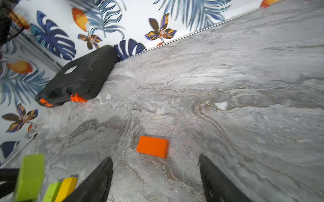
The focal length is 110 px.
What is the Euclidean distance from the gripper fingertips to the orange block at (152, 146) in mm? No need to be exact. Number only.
121
